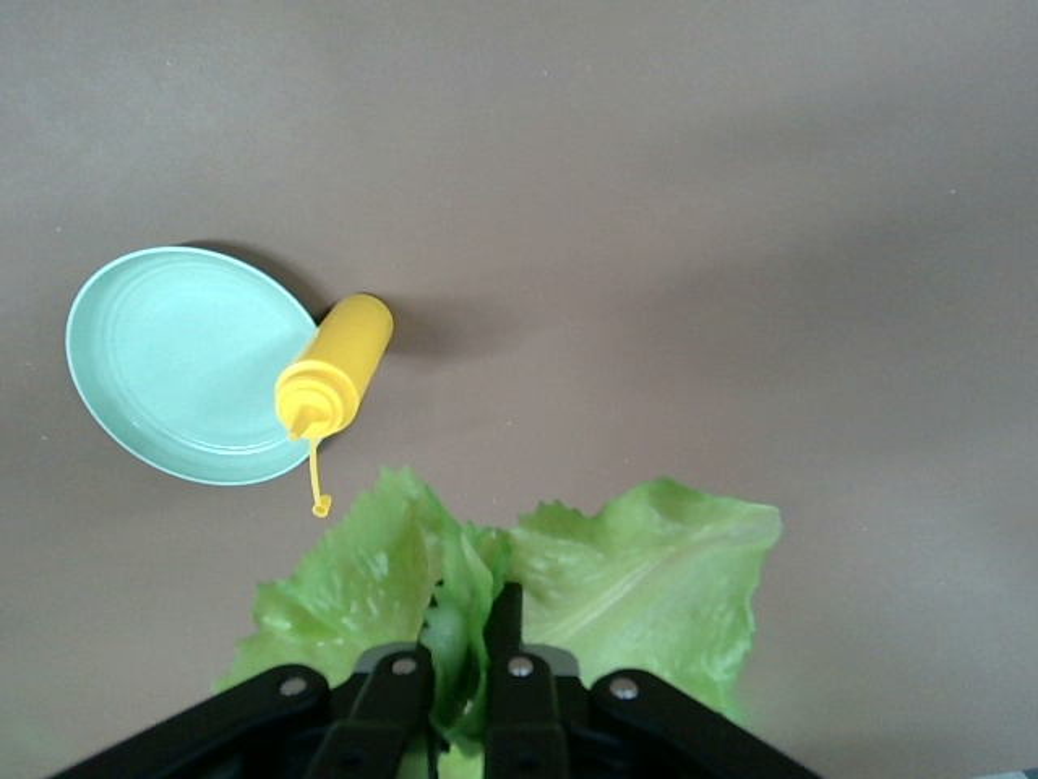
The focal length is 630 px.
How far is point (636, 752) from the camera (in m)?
0.101
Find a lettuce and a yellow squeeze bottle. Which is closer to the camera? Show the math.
Lettuce: pixel (643, 583), depth ≈ 15.2 cm
Yellow squeeze bottle: pixel (318, 390), depth ≈ 34.5 cm
Depths: 15.2 < 34.5
Answer: lettuce
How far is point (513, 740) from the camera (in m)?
0.090
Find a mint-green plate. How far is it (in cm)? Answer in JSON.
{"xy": [182, 336], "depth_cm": 48.1}
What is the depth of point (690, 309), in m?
0.482
